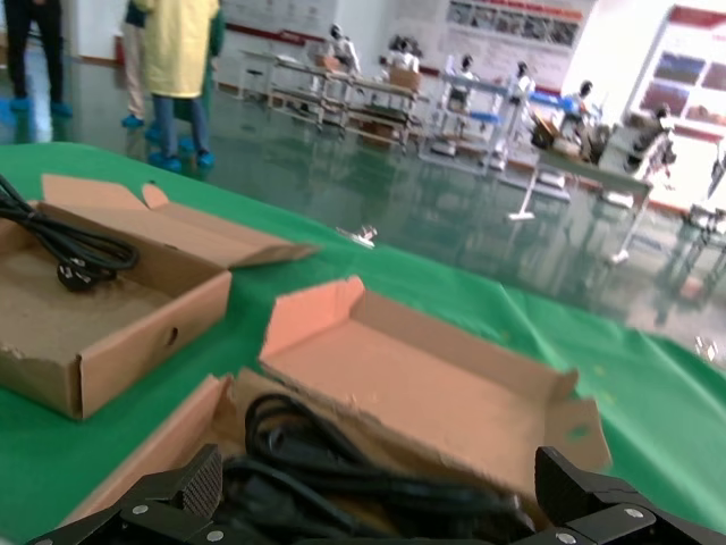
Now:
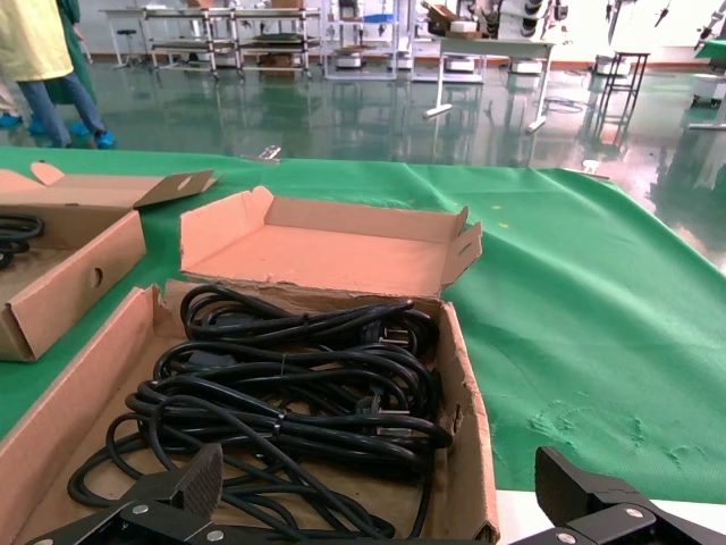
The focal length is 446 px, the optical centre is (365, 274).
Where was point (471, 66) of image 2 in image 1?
[561, 182]
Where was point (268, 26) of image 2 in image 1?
[379, 98]
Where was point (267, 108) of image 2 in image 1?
[355, 169]
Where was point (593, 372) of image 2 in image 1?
out of view
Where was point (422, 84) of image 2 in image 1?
[509, 187]
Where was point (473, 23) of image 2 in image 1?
[576, 145]
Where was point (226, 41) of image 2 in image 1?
[337, 101]
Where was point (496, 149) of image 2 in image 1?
[566, 267]
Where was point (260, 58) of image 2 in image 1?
[363, 124]
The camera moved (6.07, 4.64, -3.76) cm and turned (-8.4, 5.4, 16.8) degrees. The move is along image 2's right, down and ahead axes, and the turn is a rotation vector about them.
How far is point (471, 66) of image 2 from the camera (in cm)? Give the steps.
In image 1: (561, 182)
Lens distortion: small
Corrected for the turn = (561, 182) rotated by (8.4, -5.4, -16.8) degrees = (477, 68)
Parallax in x = 477 - 471 = 6 px, too small to triangulate
Depth by eye: about 458.8 cm
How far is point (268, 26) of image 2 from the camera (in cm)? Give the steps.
In image 1: (379, 98)
Lens distortion: small
Corrected for the turn = (379, 98) rotated by (8.4, -5.4, -16.8) degrees = (271, 27)
Parallax in x = 271 - 268 = 3 px, too small to triangulate
Depth by eye: about 504.7 cm
